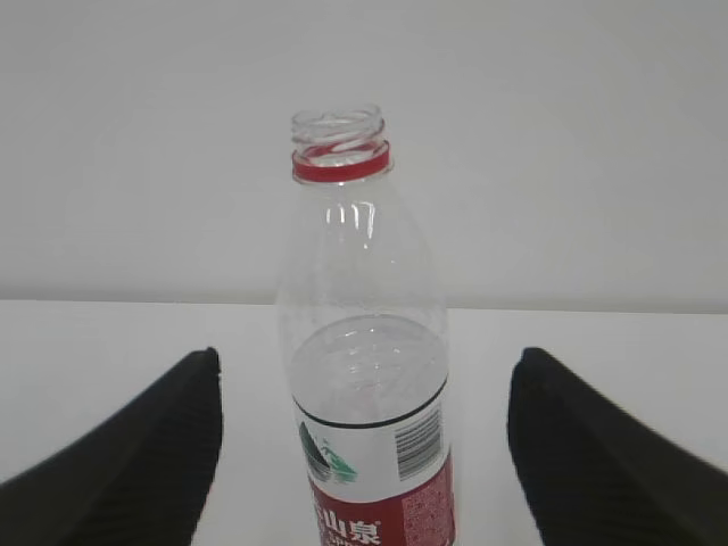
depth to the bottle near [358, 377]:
19.2 cm.
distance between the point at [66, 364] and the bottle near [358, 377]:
34.1 cm.
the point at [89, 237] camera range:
50.0 cm.
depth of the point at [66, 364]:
43.8 cm.
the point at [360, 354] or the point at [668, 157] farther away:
The point at [668, 157].
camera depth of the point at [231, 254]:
48.6 cm.
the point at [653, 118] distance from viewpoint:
37.5 cm.
